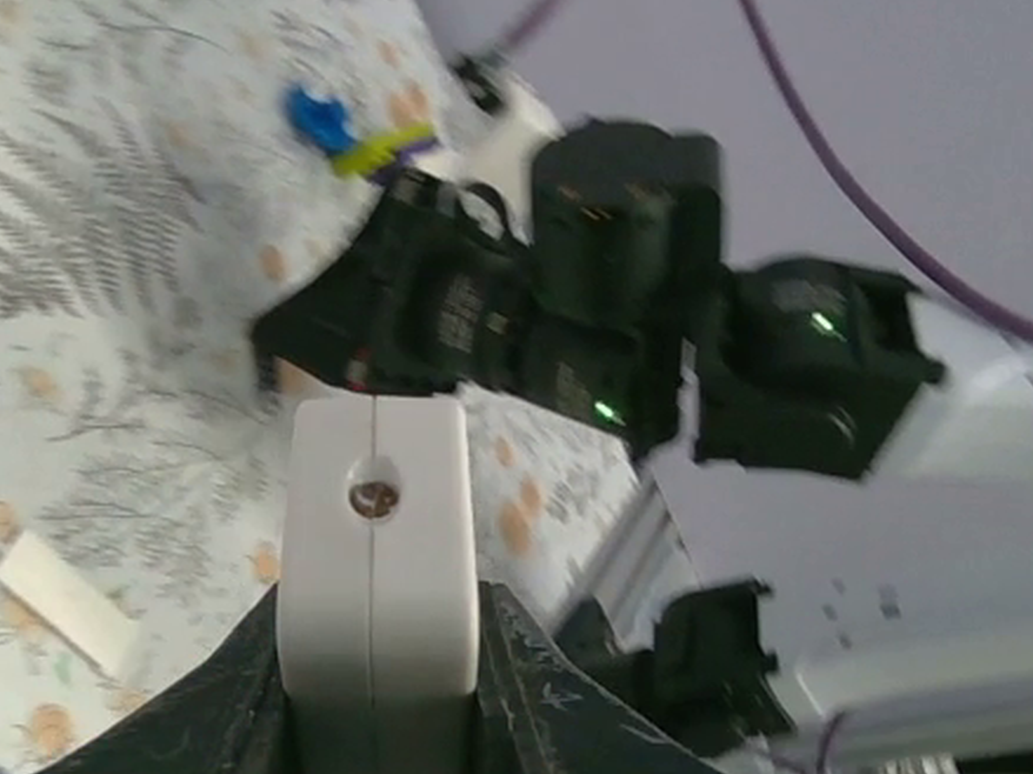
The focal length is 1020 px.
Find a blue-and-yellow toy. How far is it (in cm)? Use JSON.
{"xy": [405, 142], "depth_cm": 64.4}
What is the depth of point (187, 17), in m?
0.552
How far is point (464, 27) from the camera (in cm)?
81.9
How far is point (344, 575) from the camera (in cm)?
10.1
